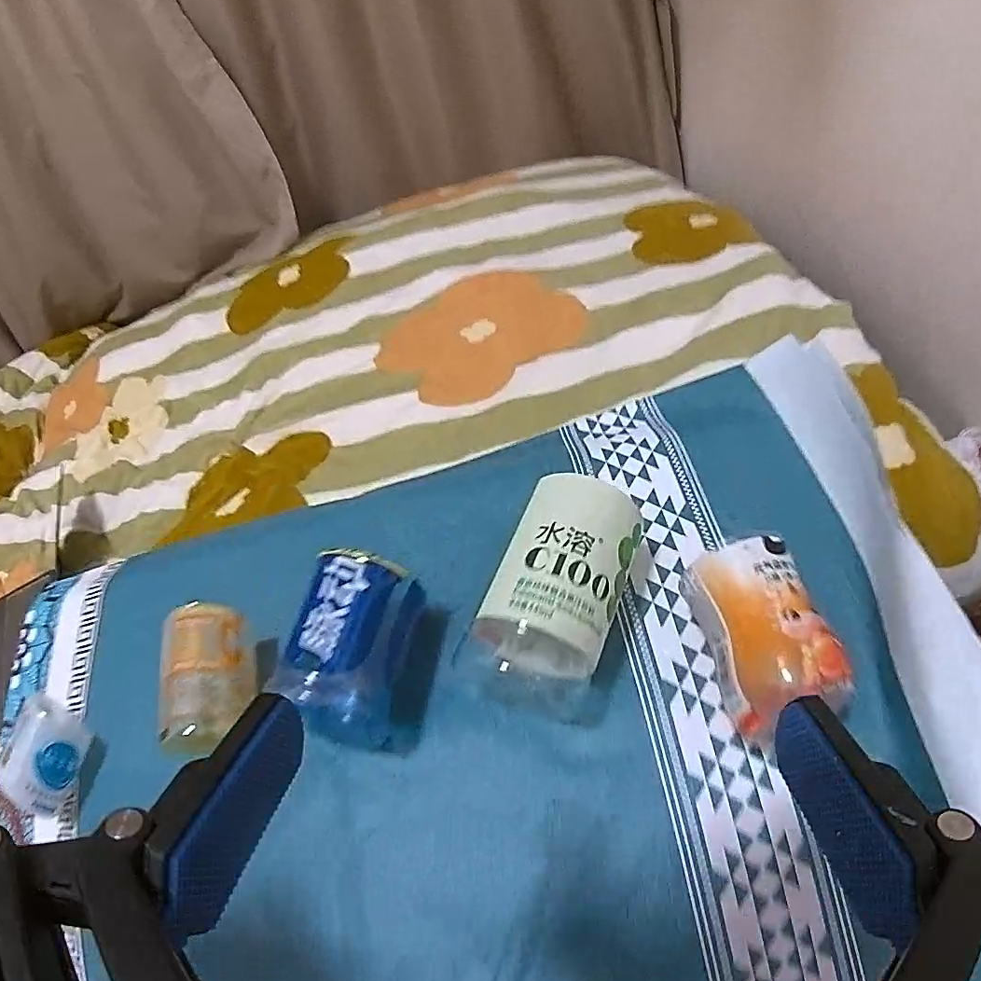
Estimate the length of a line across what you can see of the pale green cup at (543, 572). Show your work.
Real size ≈ 5.7 cm
Edges: (503, 556), (618, 602)
Apparent size = √((618 − 503)² + (602 − 556)²) = 124 px
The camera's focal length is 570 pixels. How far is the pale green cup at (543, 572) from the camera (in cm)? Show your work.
Depth = focal length × real size ÷ apparent size = 570 × 5.7 ÷ 124 = 26.2 cm
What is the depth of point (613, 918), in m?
0.216
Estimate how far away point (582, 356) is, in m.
0.684
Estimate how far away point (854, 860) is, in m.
0.075
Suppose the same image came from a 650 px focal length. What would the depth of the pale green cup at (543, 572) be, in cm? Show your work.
Depth = focal length × real size ÷ apparent size = 650 × 5.7 ÷ 124 = 29.9 cm
